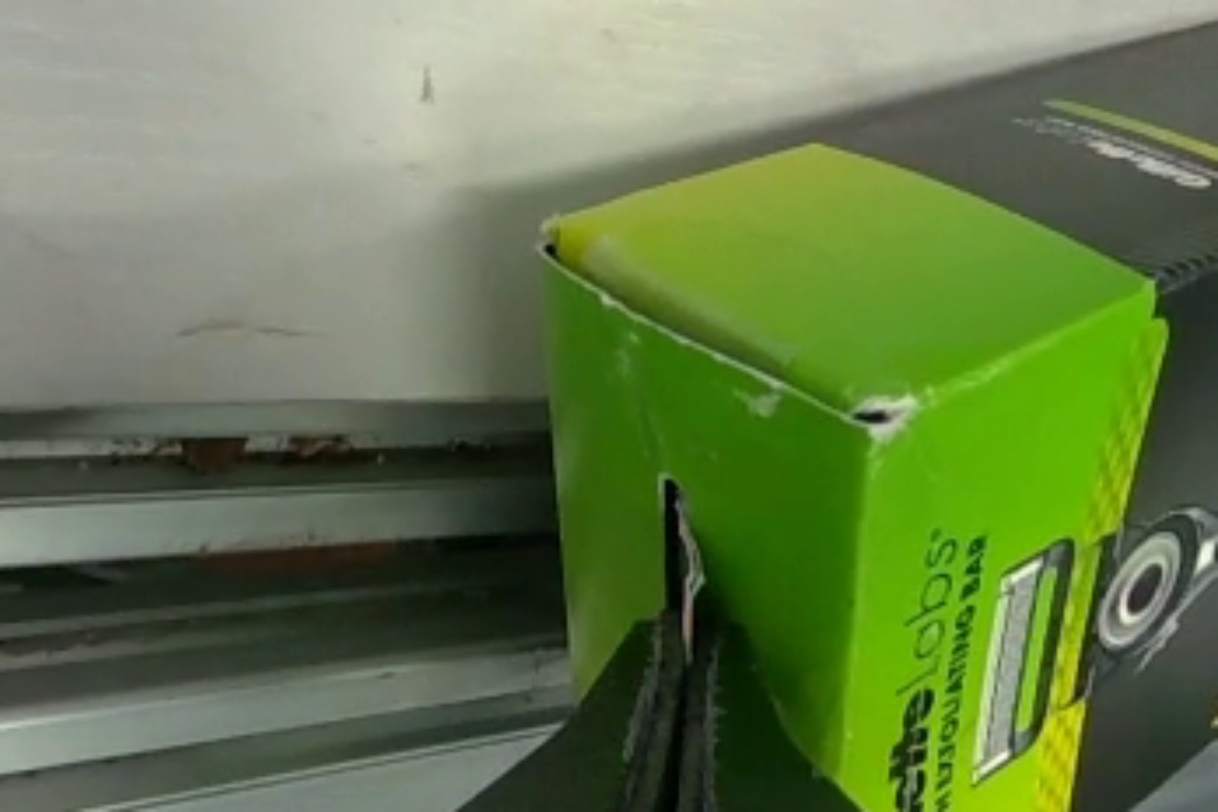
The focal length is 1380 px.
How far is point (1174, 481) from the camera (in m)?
0.169
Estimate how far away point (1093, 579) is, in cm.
16.6
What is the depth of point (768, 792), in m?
0.094
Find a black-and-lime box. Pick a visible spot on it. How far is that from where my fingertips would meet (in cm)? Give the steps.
Where the fingertips would meet: at (702, 640), depth ≈ 14.9 cm
Black-and-lime box: at (1062, 386), depth ≈ 14.0 cm
Forward = object depth − fingertip depth = 14.0 − 14.9 = -0.9 cm
Right of the fingertips ≈ 3.7 cm
Down from the fingertips ≈ -2.7 cm
Total distance = √(forward² + right² + down²) = √((-0.9)² + 3.7² + (-2.7)²) = 4.7 cm
